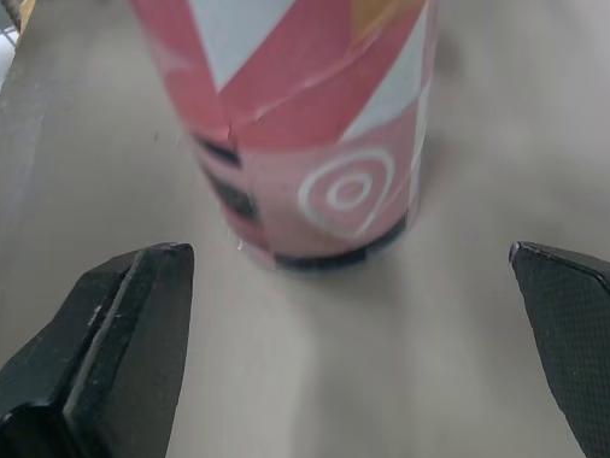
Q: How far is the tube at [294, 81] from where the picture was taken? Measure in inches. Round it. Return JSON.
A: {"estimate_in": 3}
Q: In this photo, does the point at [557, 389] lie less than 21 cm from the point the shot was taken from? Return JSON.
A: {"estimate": true}
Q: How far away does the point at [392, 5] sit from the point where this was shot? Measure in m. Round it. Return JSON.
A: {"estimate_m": 0.08}
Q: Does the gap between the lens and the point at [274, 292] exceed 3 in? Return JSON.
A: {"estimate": true}
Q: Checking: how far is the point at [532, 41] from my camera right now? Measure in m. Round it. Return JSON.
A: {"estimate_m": 0.19}
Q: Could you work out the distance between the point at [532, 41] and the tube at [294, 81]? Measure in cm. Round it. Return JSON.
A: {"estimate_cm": 16}
